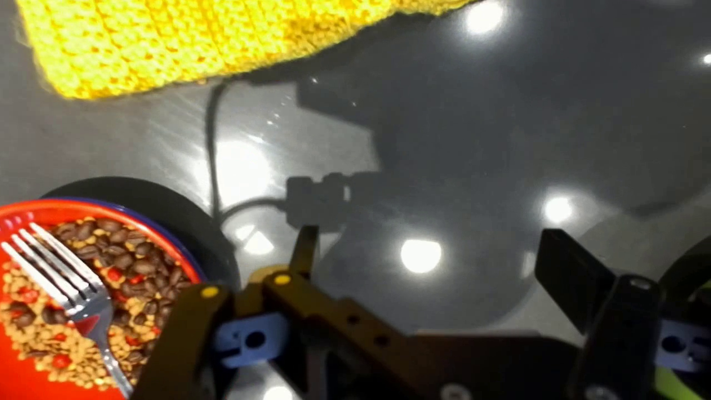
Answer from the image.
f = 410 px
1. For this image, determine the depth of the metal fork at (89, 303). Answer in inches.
Roughly 9.0 in
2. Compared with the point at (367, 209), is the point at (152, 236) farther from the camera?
Nope
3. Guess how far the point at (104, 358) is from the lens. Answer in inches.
Roughly 9.1 in
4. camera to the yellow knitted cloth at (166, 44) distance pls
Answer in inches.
Roughly 8.1 in
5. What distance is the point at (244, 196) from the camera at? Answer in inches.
Roughly 9.9 in
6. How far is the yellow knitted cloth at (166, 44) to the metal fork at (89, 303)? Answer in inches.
Roughly 5.8 in
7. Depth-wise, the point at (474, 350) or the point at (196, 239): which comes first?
The point at (474, 350)
